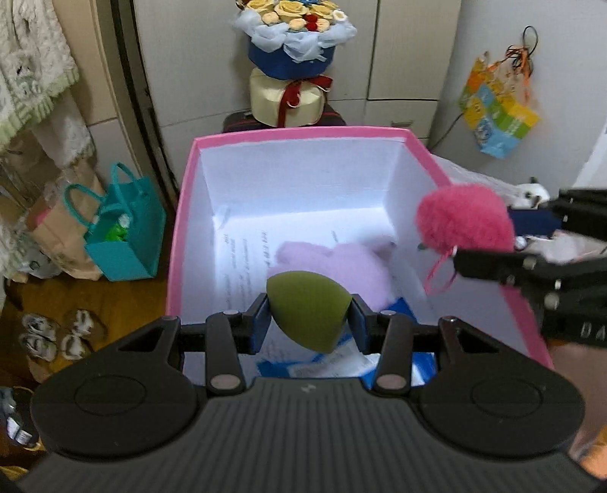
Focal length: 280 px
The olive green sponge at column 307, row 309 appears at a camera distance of 132 millimetres.
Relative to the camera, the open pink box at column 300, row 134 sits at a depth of 237 millimetres.
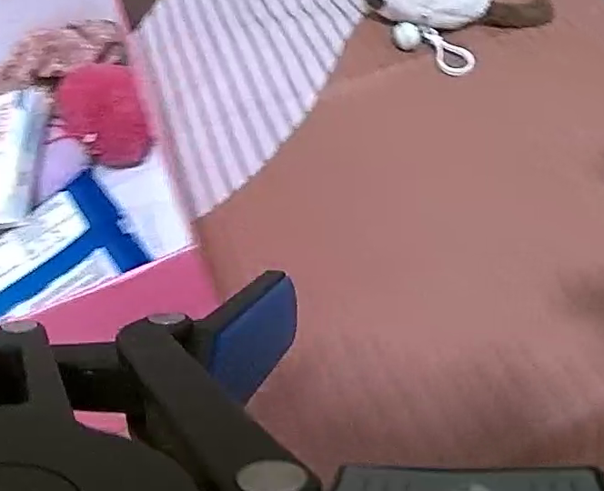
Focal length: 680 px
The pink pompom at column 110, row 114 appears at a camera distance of 374 millimetres.
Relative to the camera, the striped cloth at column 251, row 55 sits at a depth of 451 millimetres.
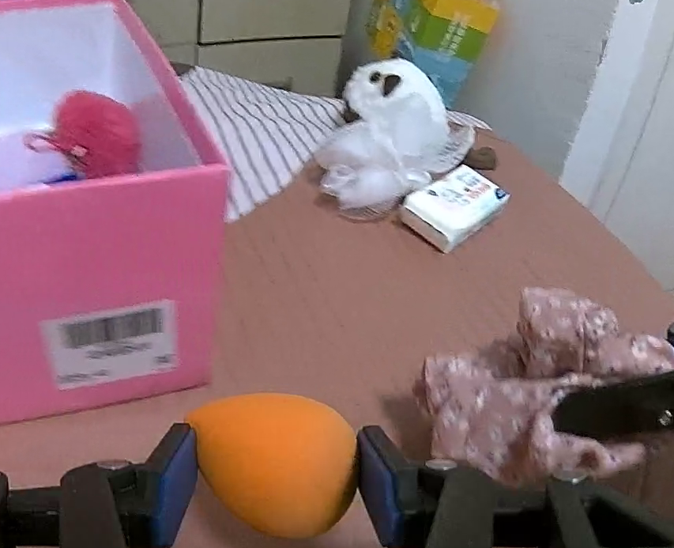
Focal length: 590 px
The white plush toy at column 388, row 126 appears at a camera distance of 361 millimetres.
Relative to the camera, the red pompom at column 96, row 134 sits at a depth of 317 millimetres.
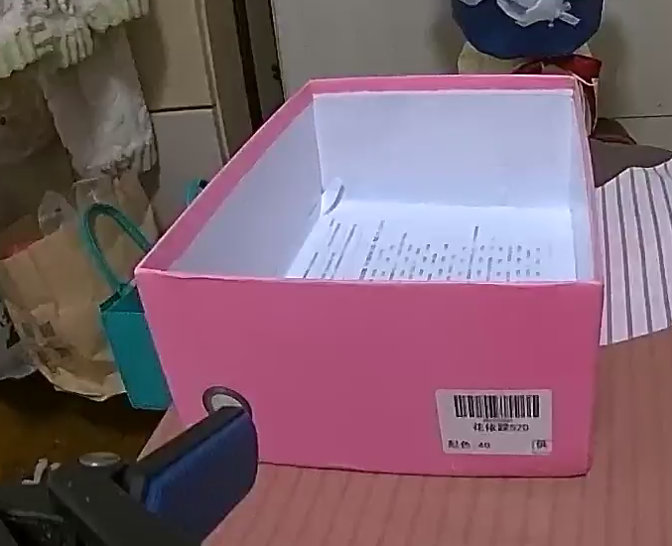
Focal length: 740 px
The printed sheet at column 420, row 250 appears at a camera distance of 517 millimetres.
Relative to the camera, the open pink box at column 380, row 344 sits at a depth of 303 millimetres.
